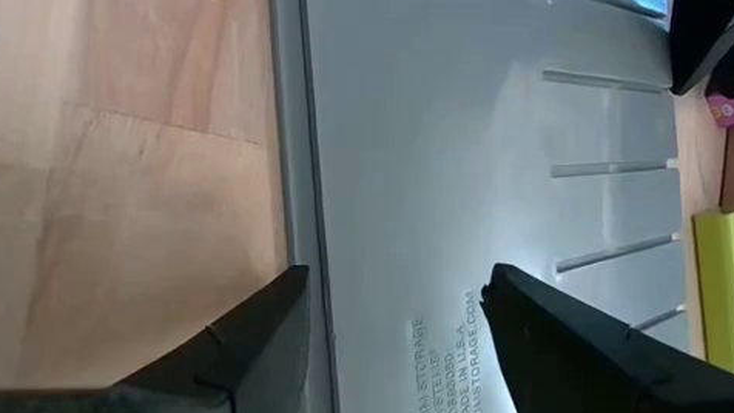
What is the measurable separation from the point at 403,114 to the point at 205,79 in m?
0.05

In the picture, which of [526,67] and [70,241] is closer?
[70,241]

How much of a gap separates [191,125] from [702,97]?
0.838 ft

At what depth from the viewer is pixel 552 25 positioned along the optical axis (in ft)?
0.57

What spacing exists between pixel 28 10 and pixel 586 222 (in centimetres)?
17.4

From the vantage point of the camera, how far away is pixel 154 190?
98 mm

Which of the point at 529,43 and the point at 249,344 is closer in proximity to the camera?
the point at 249,344

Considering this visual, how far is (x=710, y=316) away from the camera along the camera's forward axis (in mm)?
240

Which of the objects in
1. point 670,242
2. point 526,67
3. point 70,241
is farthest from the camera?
point 670,242

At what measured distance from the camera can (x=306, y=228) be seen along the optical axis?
0.12 meters

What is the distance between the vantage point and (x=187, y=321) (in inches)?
3.98

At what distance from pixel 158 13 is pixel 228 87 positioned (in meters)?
0.02

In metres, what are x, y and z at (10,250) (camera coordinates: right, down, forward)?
(-0.062, 0.008, 0.084)

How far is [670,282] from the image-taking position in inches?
8.50

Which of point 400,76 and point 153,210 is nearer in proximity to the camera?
point 153,210

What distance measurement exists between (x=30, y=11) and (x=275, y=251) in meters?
0.07

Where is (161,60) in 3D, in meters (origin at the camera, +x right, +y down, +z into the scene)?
(-0.042, -0.030, 0.100)

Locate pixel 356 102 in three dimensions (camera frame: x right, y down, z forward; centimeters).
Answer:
(-0.3, -2.6, 12.5)

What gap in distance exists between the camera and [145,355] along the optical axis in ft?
0.32

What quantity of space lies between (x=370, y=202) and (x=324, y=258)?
1.9 centimetres

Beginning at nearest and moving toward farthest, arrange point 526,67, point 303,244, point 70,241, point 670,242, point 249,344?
point 249,344 → point 70,241 → point 303,244 → point 526,67 → point 670,242

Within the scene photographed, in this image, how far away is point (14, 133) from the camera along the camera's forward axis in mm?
85

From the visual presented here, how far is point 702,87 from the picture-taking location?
0.25 metres
